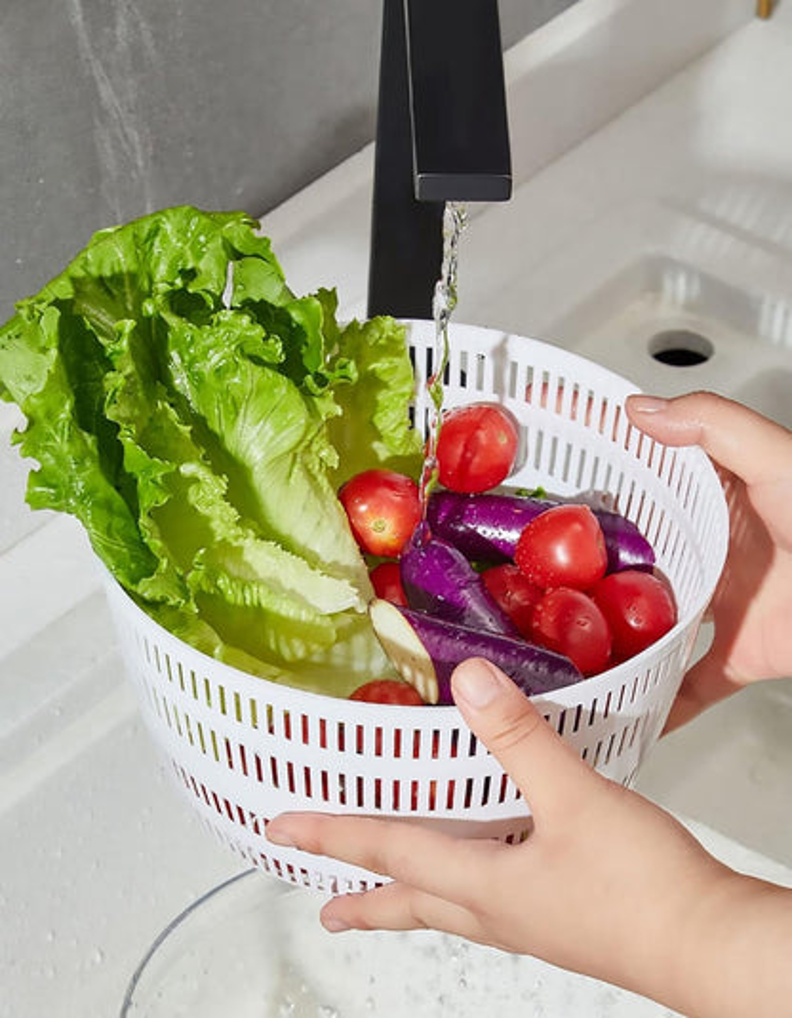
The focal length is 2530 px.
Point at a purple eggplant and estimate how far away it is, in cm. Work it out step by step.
Location: (509, 522)
Edge pixels: (427, 514), (652, 548)
Apparent size = √((652 - 427)² + (548 - 514)²) = 228 px
True size ≈ 8.8 cm
Depth = focal length × true size / apparent size = 2530 × 8.8 / 228 = 97.6 cm
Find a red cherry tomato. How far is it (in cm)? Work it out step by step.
Location: (634, 609)
Edge pixels: (627, 569), (642, 649)
Apparent size = √((642 - 627)² + (649 - 569)²) = 81 px
True size ≈ 3.0 cm
Depth = focal length × true size / apparent size = 2530 × 3.0 / 81 = 93.7 cm
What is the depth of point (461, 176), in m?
0.797
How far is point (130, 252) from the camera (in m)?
0.916
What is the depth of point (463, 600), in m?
0.924
